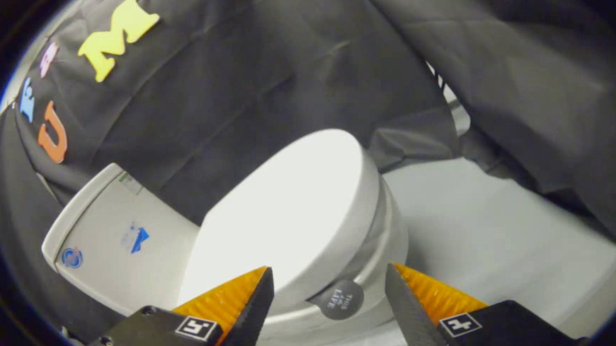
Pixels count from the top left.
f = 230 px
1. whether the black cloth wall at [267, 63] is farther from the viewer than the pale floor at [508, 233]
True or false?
true
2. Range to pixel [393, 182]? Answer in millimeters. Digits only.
953
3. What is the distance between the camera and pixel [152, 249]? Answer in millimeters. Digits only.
403
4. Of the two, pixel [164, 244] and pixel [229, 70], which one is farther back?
pixel [229, 70]
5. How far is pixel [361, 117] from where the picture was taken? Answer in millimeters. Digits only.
911
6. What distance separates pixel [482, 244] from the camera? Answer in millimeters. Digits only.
460
